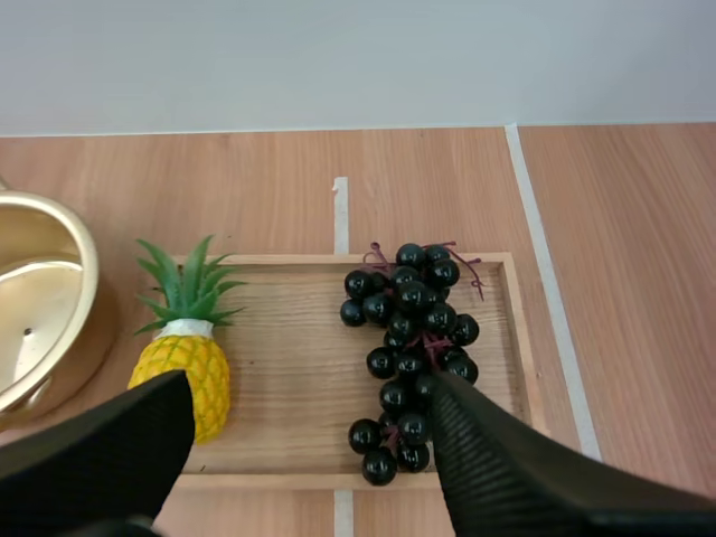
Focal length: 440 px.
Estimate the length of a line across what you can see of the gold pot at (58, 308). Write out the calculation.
True size: about 13.6 cm
Edge pixels: (58, 204), (58, 405)
Size in the image = 405 - 204 = 201 px
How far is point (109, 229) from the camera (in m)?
0.368
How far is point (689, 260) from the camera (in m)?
0.352
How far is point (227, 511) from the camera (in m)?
0.272
